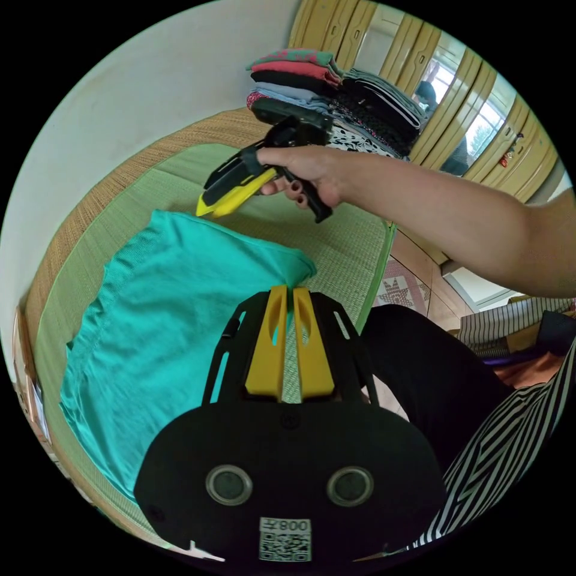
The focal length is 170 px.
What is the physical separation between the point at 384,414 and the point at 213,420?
60 mm

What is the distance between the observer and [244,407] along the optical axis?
0.05 m

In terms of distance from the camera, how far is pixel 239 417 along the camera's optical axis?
4.7 cm

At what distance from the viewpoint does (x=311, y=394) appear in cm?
6.2

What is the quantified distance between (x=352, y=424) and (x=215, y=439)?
0.149 feet

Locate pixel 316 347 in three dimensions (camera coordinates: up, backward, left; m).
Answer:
(-0.026, -0.080, -0.013)

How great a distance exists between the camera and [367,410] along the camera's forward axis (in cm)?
4.8

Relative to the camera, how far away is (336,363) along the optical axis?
2.84 inches

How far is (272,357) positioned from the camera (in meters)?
0.08

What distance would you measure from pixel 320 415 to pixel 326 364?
0.03 metres

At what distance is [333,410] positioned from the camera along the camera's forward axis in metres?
0.05

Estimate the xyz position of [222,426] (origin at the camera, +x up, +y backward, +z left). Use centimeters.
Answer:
(-4.4, -4.4, 2.3)

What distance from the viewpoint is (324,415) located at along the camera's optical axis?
4.8 cm
